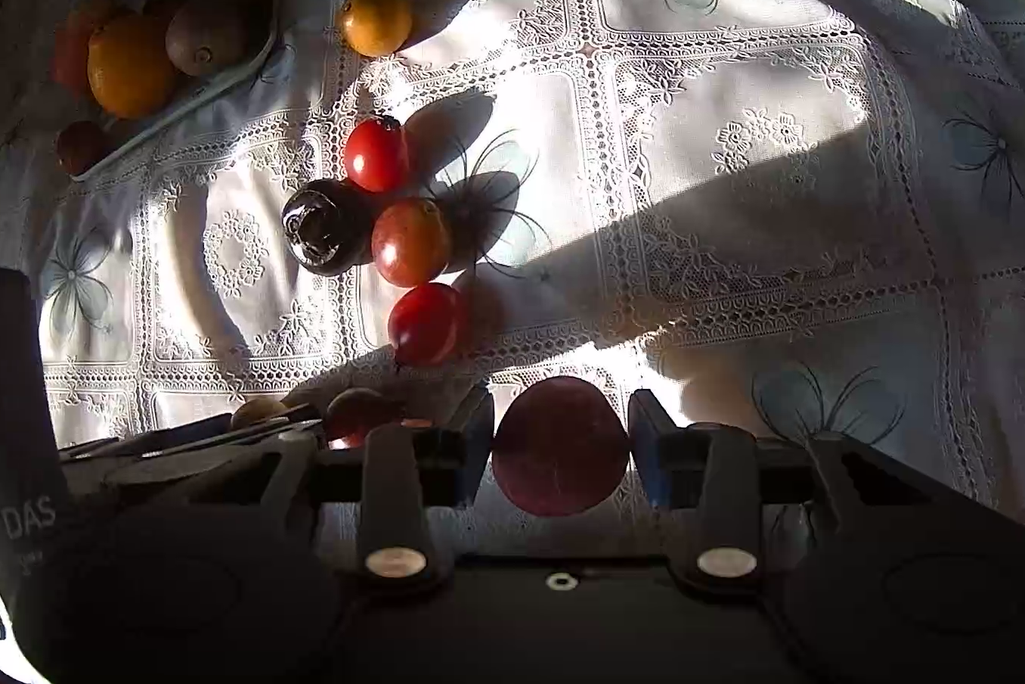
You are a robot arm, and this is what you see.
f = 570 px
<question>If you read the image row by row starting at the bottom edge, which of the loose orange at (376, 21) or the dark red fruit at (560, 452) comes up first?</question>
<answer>the dark red fruit</answer>
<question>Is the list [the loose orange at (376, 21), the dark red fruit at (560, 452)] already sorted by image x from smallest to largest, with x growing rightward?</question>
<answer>yes</answer>
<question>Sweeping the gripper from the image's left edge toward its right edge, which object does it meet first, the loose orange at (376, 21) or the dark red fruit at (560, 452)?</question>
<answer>the loose orange</answer>
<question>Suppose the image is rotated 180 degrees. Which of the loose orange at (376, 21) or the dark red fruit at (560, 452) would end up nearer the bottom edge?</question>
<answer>the loose orange</answer>
